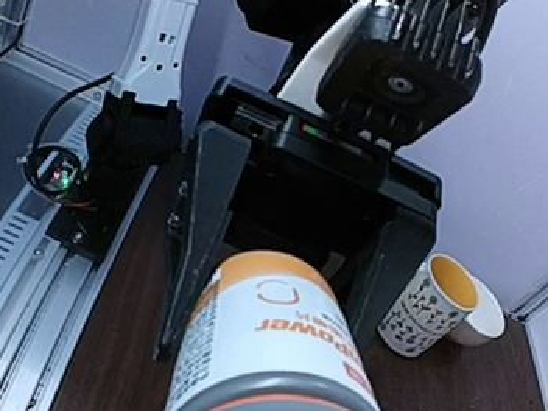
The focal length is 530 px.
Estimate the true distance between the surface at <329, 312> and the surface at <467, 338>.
64.3 cm
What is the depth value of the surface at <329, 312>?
13.6 cm
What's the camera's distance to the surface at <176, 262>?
17.1 cm
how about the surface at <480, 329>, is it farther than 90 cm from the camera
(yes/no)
no
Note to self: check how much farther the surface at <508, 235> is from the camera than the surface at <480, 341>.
14.8 cm
